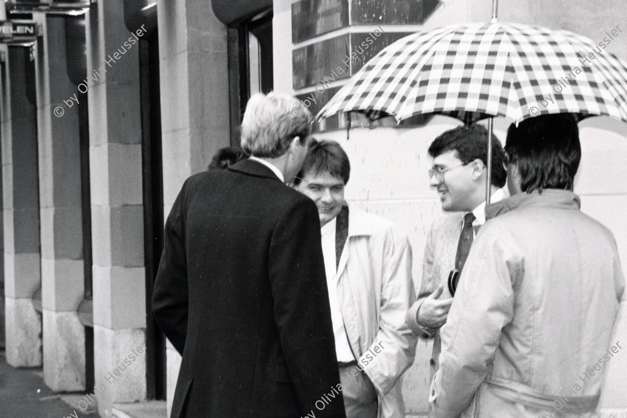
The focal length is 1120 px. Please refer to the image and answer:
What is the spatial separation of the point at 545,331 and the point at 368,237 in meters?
1.39

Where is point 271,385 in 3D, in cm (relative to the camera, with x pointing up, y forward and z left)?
(-55, 350, 13)

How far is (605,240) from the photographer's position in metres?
3.51

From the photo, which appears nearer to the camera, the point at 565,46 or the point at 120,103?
the point at 565,46

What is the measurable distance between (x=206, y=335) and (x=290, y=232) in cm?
44

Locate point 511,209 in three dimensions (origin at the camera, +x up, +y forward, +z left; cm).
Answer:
(0, 355, -63)

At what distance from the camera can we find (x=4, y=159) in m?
14.0

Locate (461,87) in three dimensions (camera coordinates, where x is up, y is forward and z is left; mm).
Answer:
(383, 3545, -467)

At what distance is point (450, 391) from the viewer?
11.4ft

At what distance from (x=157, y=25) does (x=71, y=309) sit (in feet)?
11.4

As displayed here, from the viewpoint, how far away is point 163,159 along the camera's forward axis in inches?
333

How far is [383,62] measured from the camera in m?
4.02

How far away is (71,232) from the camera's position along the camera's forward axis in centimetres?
1152

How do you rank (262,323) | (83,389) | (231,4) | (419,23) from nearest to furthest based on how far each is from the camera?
1. (262,323)
2. (419,23)
3. (231,4)
4. (83,389)

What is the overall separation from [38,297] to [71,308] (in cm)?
187

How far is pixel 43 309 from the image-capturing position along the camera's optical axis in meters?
11.9

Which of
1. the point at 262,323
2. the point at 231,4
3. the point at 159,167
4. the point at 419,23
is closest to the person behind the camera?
the point at 262,323

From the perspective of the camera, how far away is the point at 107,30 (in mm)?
9666

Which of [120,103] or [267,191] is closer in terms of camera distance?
[267,191]

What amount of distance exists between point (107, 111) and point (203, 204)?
6.10m

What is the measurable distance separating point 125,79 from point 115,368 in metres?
2.44

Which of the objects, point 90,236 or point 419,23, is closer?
point 419,23

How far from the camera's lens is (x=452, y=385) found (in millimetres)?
3443
